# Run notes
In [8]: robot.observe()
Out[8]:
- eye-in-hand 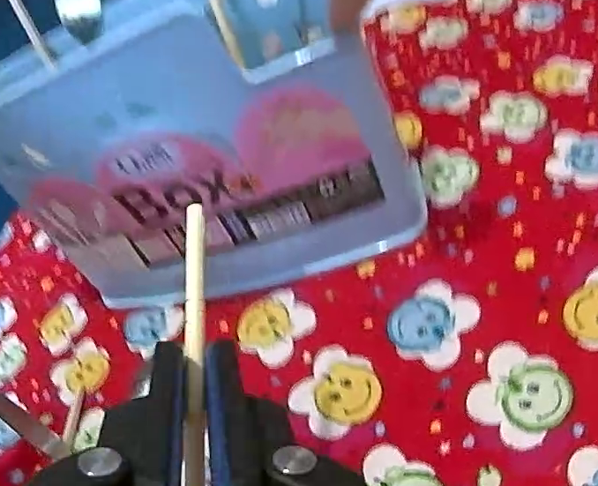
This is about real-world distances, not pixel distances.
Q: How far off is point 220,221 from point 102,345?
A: 4.2 in
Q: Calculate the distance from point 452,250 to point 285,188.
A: 3.2 in
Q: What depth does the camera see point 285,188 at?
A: 9.0 in
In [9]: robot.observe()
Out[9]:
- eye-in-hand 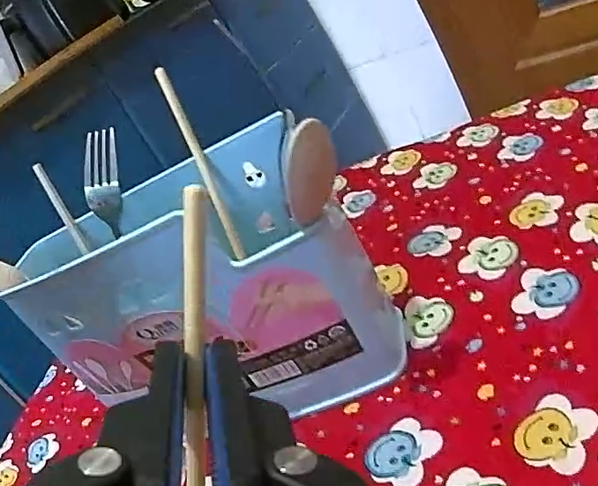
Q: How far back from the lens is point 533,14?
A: 47.4 in
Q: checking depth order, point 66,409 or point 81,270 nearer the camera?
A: point 81,270
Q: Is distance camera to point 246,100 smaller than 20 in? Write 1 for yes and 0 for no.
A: 0
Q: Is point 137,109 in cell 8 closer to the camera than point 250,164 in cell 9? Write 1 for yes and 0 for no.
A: 1
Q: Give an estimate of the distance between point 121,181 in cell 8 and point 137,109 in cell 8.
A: 1.5 in
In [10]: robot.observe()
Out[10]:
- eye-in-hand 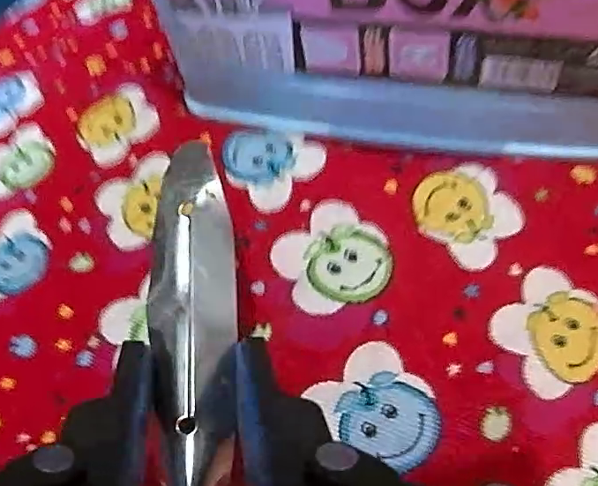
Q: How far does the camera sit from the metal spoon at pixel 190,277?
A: 5.0 in
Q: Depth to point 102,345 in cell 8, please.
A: 11.2 in
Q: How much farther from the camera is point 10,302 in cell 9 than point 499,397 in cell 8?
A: 3.6 in
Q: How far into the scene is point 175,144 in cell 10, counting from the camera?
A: 8.1 in
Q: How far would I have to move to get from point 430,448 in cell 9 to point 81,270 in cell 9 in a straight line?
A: 7.5 in
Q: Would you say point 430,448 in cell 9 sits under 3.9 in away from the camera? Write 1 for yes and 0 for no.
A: 0
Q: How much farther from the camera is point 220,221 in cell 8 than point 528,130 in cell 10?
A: 2.7 in
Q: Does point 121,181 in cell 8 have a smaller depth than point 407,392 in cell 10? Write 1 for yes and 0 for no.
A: 0
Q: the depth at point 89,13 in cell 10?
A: 10.9 in
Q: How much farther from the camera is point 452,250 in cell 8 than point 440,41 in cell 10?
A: 3.5 in
